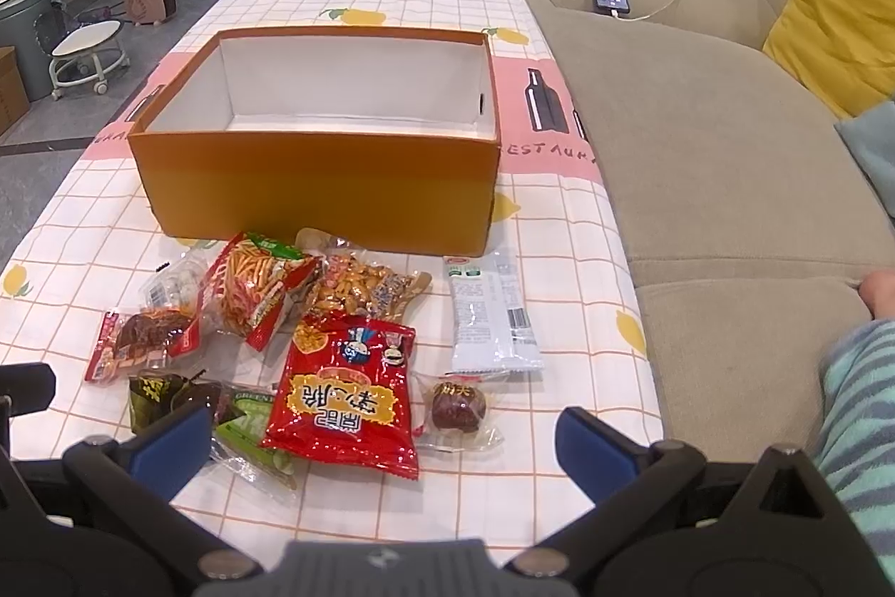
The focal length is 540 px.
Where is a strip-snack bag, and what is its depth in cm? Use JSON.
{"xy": [343, 390], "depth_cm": 31.2}
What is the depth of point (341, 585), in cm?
5.2
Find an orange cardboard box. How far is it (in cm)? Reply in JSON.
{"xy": [366, 136], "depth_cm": 36.2}
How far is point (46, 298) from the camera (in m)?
0.417
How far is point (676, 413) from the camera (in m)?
0.349
